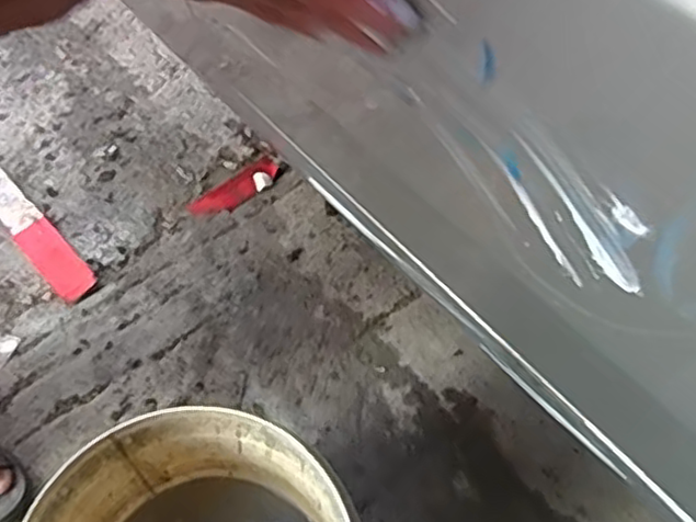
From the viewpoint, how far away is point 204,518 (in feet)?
2.301

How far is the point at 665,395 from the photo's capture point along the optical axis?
34.8cm

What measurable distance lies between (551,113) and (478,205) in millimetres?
93

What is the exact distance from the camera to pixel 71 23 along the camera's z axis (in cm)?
126.7

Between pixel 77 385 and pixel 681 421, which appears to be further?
pixel 77 385

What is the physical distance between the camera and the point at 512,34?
283 mm

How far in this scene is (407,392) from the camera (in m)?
0.877

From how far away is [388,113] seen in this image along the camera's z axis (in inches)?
15.67

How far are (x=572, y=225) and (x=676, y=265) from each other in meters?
0.052

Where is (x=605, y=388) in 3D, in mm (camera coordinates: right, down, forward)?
(142, 71, 404)

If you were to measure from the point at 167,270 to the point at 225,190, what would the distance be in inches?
5.99

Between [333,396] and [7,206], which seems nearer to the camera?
[333,396]

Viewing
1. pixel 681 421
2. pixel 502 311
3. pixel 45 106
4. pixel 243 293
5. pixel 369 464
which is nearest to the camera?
pixel 681 421

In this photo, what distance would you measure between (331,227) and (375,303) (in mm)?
137

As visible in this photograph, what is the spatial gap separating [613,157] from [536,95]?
39 millimetres

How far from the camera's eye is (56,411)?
0.857 metres

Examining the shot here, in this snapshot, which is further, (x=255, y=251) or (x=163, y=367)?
(x=255, y=251)

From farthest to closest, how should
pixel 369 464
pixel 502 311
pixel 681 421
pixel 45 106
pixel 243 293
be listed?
1. pixel 45 106
2. pixel 243 293
3. pixel 369 464
4. pixel 502 311
5. pixel 681 421

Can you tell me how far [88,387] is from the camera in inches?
34.59

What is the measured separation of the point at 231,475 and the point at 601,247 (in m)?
0.502

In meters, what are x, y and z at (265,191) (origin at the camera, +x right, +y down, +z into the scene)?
(-0.121, -0.102, 1.059)

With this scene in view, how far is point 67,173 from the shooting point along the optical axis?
107.3 cm

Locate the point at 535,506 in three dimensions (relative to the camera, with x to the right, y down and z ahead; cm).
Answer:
(20.6, 26.9, 80.3)
